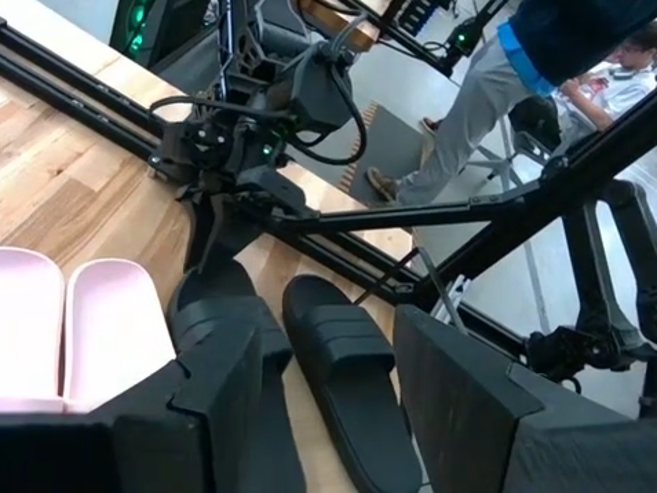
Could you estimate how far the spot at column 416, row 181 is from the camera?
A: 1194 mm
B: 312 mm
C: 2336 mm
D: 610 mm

C

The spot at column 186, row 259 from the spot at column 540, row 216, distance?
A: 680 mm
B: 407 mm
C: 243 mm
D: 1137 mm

B

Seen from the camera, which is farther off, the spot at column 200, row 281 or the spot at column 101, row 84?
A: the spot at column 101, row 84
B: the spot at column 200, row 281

A

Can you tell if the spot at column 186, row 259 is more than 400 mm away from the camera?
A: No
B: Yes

B

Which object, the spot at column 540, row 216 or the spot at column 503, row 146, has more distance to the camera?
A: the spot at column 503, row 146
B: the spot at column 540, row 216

A

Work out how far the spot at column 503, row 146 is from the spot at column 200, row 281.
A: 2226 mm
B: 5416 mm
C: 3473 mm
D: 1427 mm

C

